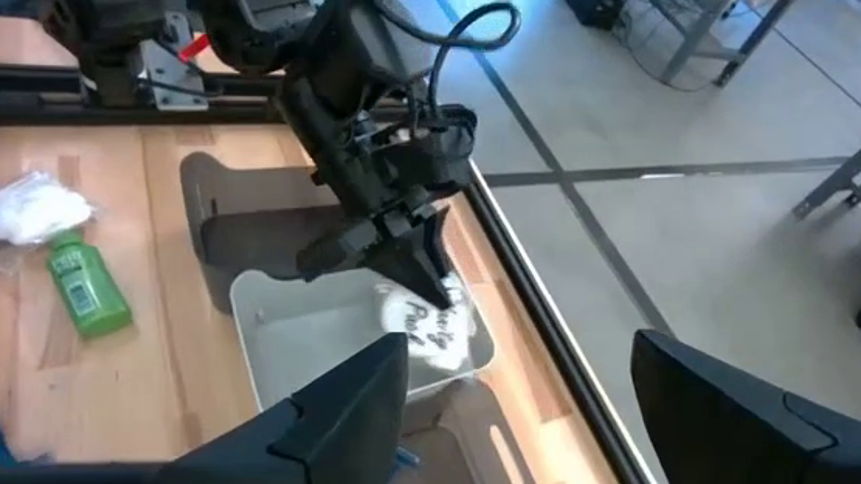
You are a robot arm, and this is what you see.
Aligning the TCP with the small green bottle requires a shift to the left.
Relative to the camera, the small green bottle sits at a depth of 0.402 metres.
